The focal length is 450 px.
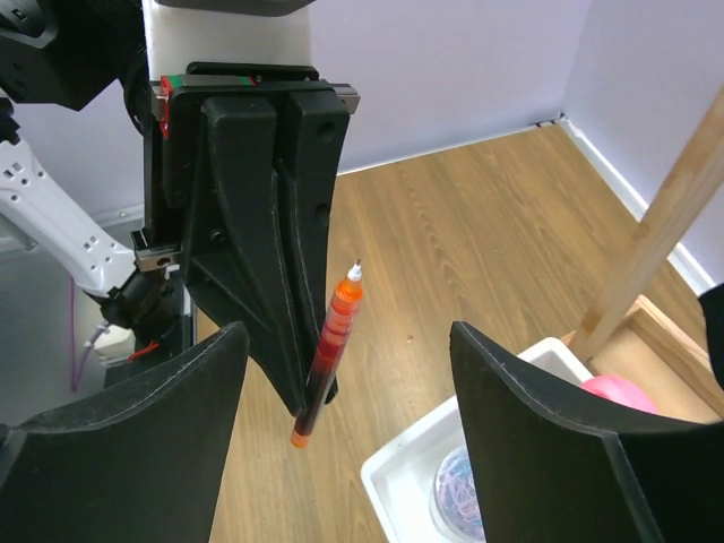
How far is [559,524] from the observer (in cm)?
7.0

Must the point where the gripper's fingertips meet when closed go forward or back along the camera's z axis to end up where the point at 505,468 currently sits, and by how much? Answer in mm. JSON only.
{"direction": "back", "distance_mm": 56}

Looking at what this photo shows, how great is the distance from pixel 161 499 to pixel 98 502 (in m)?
0.022

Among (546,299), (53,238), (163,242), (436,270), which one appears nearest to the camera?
(163,242)

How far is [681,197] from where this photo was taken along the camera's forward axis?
11.99 inches

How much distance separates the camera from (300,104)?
15.1cm

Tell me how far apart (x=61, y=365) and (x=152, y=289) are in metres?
0.222

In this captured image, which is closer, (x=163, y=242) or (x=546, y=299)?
(x=163, y=242)

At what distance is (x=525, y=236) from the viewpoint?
702 millimetres

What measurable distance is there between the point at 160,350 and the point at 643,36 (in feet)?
2.773

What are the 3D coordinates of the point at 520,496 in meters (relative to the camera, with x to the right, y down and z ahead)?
(0.030, 0.042, 0.084)

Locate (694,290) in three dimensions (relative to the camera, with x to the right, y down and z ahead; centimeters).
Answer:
(46.3, 2.3, 61.7)

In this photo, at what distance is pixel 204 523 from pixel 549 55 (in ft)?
2.953

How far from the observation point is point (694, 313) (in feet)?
1.957

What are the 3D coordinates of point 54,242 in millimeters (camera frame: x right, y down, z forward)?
(-336, -34, 476)

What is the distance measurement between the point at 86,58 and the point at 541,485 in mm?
262

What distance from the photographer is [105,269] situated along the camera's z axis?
0.525m

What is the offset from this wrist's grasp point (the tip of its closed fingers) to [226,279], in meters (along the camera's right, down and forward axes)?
(-0.052, -0.017, 0.039)

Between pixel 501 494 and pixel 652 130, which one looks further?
pixel 652 130

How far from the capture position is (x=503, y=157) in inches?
31.90

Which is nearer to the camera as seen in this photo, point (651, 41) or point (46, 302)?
point (651, 41)

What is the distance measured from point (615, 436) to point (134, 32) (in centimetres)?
23.1

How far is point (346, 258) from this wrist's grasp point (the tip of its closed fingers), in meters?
0.567

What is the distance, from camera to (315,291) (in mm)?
180

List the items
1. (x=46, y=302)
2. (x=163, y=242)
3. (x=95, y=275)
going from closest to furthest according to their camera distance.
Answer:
(x=163, y=242) → (x=95, y=275) → (x=46, y=302)

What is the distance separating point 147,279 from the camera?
1.881 feet

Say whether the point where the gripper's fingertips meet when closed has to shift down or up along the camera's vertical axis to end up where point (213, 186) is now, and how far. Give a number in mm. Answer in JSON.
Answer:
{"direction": "up", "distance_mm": 52}
